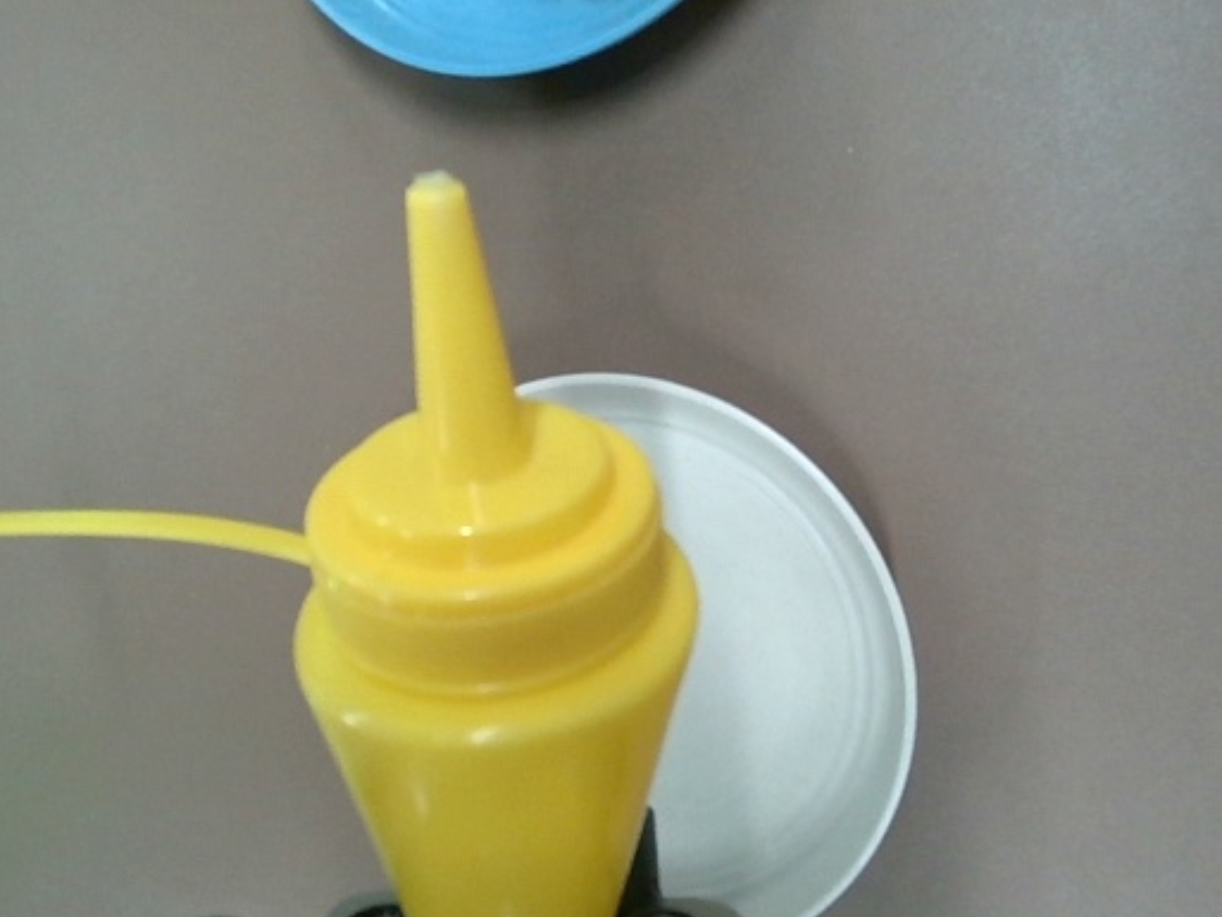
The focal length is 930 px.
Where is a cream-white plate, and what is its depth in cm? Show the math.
Pixel: (787, 758)
Edges: (680, 386), (827, 906)
Apparent span = sqrt((827 - 680)^2 + (906 - 386)^2) = 540 px
True span ≈ 16.9 cm
Distance = focal length * true span / apparent span = 930 * 16.9 / 540 = 29.1 cm
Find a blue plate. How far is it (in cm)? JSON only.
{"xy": [449, 10], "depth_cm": 28.8}
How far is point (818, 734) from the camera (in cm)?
30.0
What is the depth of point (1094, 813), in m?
0.284
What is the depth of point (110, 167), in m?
0.361
